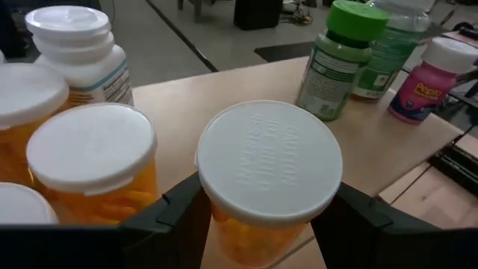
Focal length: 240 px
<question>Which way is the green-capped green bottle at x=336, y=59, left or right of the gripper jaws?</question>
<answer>right</answer>
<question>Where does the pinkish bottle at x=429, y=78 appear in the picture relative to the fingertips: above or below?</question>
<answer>above</answer>
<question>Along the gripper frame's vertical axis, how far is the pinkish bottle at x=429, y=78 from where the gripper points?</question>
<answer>up: 1.2 inches</answer>
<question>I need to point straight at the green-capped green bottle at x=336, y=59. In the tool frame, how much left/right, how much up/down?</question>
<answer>right: 2.6 inches, up: 1.9 inches</answer>
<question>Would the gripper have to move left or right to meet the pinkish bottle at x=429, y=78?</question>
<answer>right</answer>
